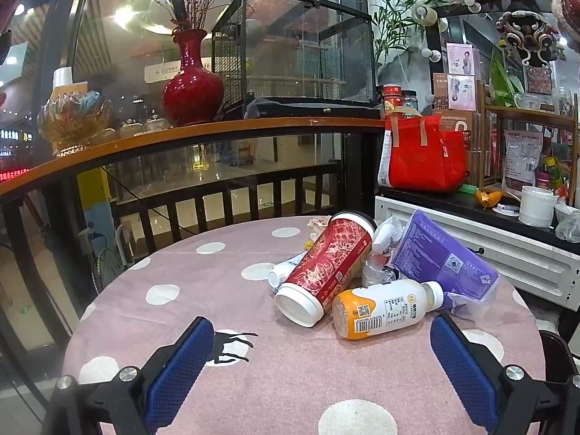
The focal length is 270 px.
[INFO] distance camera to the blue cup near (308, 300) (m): Not in frame
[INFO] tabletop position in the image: (279, 407)
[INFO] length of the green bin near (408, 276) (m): No green bin visible
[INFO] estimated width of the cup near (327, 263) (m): 0.07
